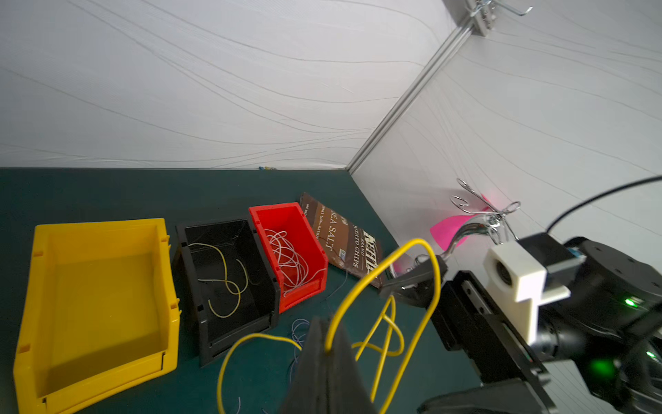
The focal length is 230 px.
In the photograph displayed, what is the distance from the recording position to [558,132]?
55.1 cm

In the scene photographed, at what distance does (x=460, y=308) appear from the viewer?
0.801 ft

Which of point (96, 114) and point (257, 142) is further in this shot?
point (257, 142)

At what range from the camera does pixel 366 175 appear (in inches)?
36.24

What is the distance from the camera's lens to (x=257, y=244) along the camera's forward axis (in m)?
0.40

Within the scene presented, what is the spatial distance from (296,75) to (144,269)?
43.5 centimetres

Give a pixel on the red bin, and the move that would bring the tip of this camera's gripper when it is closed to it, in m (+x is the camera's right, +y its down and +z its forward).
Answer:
(298, 235), offset (-0.063, 0.021, 0.412)

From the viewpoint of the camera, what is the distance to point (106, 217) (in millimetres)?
365

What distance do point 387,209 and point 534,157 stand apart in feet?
1.43

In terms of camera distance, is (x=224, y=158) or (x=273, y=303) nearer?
(x=273, y=303)

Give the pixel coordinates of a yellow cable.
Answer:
(417, 240)

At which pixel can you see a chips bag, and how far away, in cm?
(344, 239), 61.0 cm

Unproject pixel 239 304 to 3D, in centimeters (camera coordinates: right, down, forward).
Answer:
(-14.8, 16.6, 39.3)

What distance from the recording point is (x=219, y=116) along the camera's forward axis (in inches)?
18.93

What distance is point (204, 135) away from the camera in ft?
1.62

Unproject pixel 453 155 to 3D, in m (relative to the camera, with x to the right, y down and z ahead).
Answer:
(0.387, -0.127, 0.708)

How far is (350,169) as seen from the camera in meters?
0.95

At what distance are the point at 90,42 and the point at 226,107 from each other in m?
0.20

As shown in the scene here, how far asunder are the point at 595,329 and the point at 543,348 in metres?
0.06
